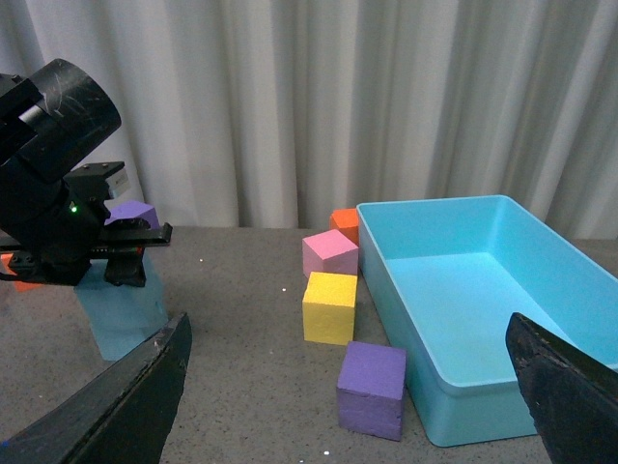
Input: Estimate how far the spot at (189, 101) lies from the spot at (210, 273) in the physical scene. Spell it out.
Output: Twenty-seven centimetres.
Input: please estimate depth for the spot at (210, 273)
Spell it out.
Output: Fifty-nine centimetres.
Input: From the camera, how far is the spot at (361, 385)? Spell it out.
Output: Thirty-four centimetres.
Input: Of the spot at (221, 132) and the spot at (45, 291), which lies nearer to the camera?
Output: The spot at (45, 291).
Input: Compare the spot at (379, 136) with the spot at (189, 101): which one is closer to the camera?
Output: The spot at (189, 101).
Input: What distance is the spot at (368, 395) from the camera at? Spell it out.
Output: Thirty-three centimetres.
